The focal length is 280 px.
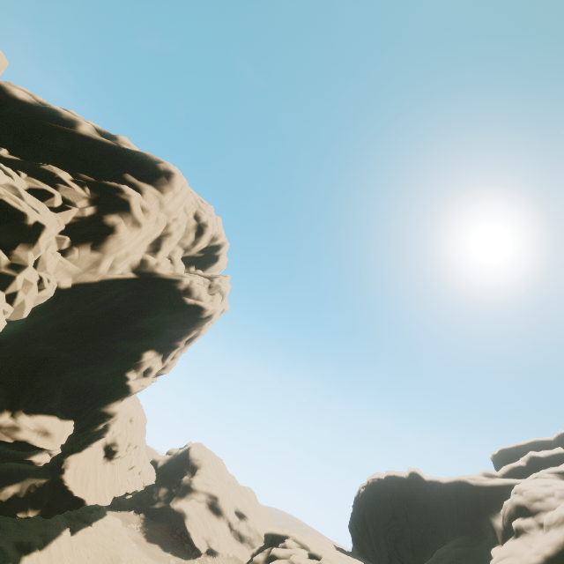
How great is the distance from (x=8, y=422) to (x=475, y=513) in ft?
165

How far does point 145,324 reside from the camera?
31.5 m

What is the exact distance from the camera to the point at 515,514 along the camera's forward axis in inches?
1125

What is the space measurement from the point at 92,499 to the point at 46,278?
92.3 ft

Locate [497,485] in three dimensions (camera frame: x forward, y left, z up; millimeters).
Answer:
(34906, -26671, -25143)

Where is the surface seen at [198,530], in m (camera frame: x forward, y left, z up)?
(68.50, 20.23, -60.26)

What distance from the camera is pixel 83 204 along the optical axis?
20.5 metres

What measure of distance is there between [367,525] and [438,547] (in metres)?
10.4

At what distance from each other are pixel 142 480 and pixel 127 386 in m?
23.1

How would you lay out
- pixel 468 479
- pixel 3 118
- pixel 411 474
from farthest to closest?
1. pixel 411 474
2. pixel 468 479
3. pixel 3 118

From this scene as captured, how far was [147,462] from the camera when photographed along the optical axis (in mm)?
55094

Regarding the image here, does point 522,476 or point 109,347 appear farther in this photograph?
point 522,476

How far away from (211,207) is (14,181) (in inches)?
861

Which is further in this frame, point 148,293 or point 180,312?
point 180,312

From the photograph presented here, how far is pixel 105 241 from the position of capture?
22.5 m

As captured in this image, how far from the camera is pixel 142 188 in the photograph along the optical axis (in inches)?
984

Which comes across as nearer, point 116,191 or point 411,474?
point 116,191

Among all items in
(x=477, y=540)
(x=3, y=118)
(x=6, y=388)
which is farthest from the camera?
(x=477, y=540)

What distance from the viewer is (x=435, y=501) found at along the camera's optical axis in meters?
39.0

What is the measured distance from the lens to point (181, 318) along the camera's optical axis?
109ft

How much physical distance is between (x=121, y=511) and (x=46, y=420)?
232ft

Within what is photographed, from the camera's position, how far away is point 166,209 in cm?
2767

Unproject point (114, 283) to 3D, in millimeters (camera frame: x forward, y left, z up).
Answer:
(26453, 15748, -124)
